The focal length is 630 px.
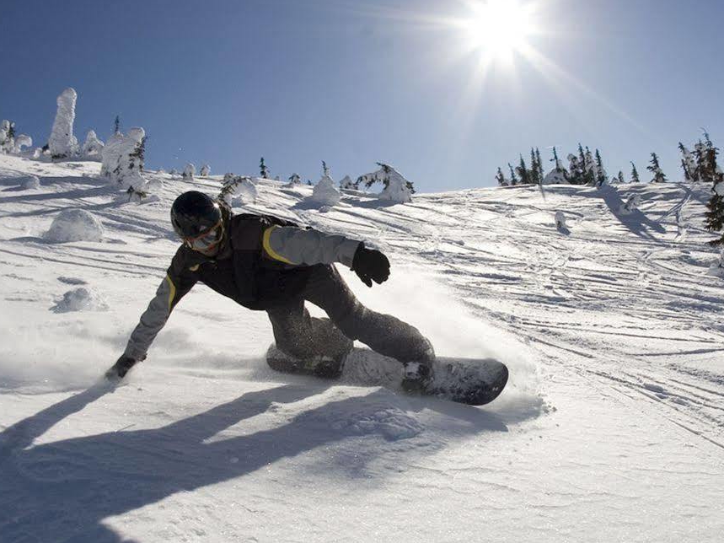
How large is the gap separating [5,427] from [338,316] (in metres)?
2.05

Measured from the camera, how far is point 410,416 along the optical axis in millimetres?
3257

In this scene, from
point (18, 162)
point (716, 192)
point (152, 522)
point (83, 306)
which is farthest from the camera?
point (18, 162)

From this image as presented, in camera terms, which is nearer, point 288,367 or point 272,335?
point 288,367

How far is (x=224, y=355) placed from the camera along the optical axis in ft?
15.8

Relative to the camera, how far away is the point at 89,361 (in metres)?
4.23

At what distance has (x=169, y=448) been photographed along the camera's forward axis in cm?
277

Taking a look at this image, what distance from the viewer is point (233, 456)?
8.93 feet

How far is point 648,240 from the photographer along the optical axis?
2243 cm

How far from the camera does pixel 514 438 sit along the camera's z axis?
311 cm

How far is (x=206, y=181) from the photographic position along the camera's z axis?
29.2 metres

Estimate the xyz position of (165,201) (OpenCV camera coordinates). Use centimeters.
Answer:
(-675, -246, 2336)

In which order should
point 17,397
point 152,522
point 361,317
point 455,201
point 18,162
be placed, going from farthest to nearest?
point 455,201 → point 18,162 → point 361,317 → point 17,397 → point 152,522

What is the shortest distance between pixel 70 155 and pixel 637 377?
5258 centimetres

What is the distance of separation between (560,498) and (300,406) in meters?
1.58

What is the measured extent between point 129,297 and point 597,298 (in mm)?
7972

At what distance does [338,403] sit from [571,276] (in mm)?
11734

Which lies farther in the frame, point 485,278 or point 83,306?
point 485,278

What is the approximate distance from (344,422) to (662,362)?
12.5 feet

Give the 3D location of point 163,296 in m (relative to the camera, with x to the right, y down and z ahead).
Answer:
(-1.24, 0.17, 4.26)

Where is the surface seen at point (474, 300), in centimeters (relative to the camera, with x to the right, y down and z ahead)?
(195, 50, 1038)

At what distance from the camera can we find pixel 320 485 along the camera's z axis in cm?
245

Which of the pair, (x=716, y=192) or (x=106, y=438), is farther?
(x=716, y=192)
